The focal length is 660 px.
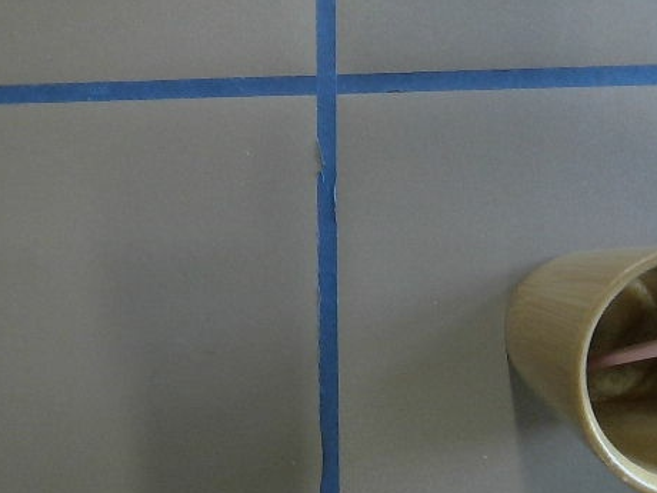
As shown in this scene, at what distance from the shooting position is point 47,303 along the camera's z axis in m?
0.358

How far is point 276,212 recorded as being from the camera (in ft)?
1.139

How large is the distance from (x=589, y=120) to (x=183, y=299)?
0.752ft

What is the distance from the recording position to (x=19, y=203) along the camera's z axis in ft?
1.181

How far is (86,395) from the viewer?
356 millimetres

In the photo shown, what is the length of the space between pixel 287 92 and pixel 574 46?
14.9 centimetres

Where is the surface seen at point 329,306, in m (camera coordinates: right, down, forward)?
(0.000, 0.031, 0.344)

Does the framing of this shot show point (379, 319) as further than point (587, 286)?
Yes

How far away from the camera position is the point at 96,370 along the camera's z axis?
35.6cm

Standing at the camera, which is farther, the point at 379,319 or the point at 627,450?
the point at 379,319

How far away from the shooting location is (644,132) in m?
0.330

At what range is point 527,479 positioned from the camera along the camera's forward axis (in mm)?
334

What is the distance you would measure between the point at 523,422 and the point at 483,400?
2.3 centimetres

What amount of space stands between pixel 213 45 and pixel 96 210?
0.107 metres

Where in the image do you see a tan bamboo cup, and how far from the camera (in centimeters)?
(542, 333), 25.5 centimeters

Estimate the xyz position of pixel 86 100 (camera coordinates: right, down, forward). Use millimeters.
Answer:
(-128, -77, 357)

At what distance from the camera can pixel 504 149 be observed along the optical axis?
1.104 feet

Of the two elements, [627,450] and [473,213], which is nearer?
[627,450]
